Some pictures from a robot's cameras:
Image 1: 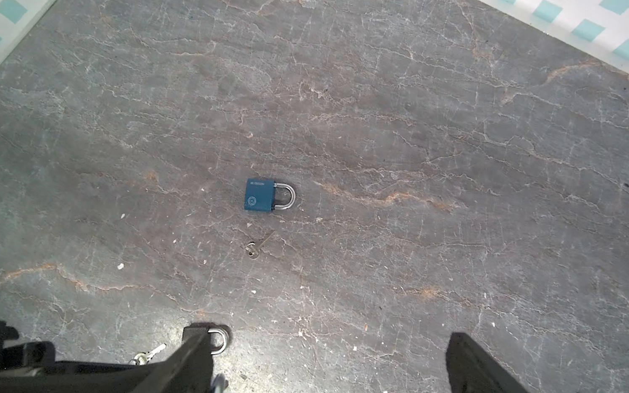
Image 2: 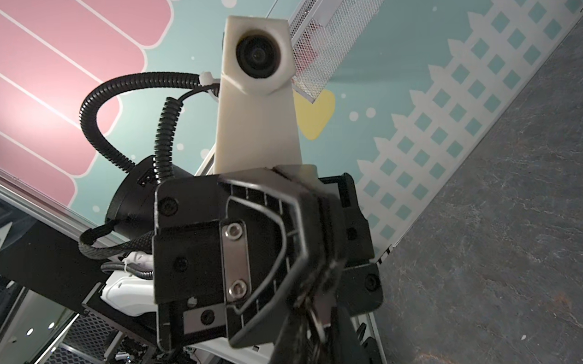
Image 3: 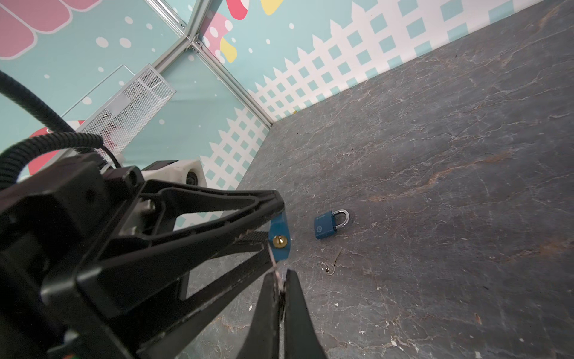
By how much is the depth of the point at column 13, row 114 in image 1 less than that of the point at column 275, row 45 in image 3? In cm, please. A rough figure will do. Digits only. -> 19
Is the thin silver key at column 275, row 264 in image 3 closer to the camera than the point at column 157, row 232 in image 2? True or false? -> True.
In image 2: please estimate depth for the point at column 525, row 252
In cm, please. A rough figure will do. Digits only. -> 39
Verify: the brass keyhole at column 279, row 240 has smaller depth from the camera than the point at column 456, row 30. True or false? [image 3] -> True.
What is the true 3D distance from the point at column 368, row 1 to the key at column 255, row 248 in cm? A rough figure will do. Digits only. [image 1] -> 37
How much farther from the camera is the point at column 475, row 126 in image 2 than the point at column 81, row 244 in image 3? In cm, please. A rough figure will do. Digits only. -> 58
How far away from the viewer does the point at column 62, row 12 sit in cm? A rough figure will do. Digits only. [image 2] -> 61
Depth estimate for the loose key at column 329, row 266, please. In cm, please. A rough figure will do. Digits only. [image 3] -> 30
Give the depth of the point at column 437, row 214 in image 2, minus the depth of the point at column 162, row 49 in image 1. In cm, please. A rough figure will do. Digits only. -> 16
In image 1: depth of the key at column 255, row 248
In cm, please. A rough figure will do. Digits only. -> 35
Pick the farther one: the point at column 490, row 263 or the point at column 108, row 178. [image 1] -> point at column 108, row 178
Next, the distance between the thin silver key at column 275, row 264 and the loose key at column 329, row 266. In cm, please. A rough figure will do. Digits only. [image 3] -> 21
